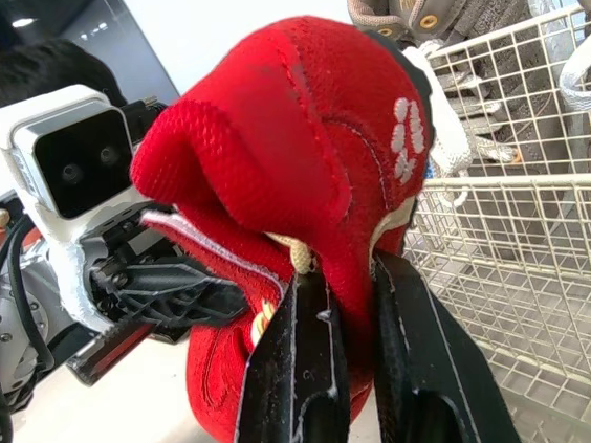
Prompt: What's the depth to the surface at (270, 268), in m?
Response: 0.088 m

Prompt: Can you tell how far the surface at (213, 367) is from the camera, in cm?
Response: 13.4 cm

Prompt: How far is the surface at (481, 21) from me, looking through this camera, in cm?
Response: 21.1 cm

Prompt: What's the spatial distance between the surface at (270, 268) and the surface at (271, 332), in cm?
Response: 2.3 cm

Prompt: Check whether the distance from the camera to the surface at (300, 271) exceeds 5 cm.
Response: yep

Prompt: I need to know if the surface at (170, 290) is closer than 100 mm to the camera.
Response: nope

